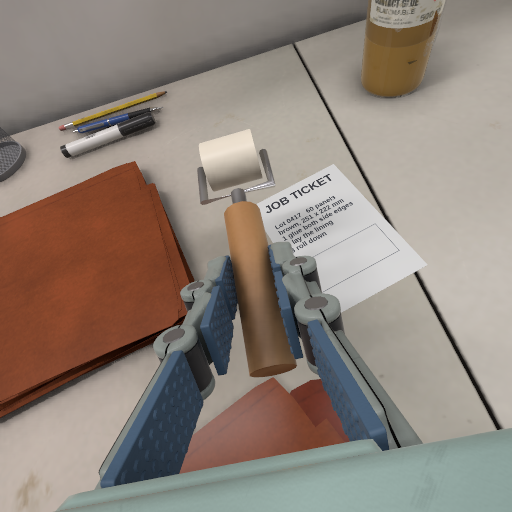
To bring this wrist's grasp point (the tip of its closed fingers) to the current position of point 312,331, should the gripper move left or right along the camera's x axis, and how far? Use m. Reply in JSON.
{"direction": "right", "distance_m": 0.019}

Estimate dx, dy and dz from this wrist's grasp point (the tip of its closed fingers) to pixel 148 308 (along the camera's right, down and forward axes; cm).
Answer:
(-9.6, 3.3, 11.5)

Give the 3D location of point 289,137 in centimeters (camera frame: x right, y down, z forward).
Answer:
(4.1, -14.5, 38.6)

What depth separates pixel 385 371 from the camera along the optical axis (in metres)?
0.243

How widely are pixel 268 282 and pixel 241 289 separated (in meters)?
0.015

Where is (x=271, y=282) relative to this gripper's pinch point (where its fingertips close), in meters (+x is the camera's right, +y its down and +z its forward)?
(0.010, 0.000, 0.001)

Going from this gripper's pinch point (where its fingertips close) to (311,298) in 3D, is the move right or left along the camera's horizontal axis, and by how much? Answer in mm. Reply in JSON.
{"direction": "right", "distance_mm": 21}

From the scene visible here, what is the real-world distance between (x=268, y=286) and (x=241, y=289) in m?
0.015

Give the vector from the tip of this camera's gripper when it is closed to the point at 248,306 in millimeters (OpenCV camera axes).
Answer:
(-2, 11, -7)

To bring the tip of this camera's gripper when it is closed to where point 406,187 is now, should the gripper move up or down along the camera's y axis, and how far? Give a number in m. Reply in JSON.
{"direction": "up", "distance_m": 0.084}

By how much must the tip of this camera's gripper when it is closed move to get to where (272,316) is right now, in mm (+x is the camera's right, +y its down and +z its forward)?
(10, 16, -12)

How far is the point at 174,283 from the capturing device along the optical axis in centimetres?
29.4

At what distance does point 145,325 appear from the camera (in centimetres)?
27.8

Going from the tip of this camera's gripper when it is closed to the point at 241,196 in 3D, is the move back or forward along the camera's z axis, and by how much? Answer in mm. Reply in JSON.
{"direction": "forward", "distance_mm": 39}

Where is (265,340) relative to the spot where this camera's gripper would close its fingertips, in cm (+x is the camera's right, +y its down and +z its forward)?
(0.6, 2.6, -1.8)

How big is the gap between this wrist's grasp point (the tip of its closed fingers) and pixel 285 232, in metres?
0.159

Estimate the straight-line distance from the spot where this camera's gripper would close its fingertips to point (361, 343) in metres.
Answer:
0.135

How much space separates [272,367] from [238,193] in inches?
4.47

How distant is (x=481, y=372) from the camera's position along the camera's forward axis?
9.09 inches

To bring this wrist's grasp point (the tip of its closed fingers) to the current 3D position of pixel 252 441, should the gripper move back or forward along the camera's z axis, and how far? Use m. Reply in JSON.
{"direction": "forward", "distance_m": 0.066}
